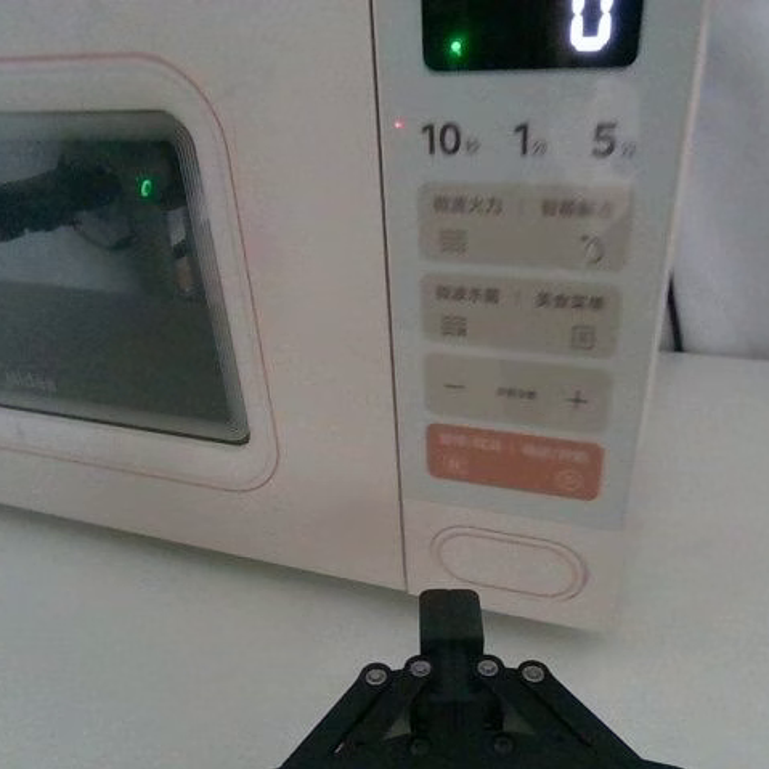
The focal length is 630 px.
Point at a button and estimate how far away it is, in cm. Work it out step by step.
Position in the image: (498, 562)
Endpoints: (430, 550), (589, 575)
Apparent size = √((589 - 430)² + (575 - 550)²) = 161 px
Physical size ≈ 5.9 cm
Depth = focal length × physical size / apparent size = 630 × 5.9 / 161 = 23.1 cm
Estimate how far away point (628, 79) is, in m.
0.15
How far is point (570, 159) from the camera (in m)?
0.16
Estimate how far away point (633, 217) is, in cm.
16.4
